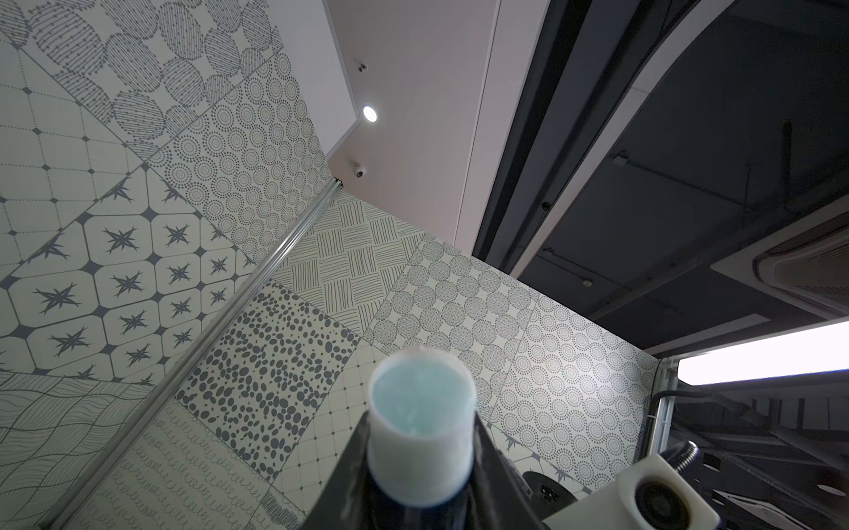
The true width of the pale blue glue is 1.8 cm.
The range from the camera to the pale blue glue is 6.6 cm.
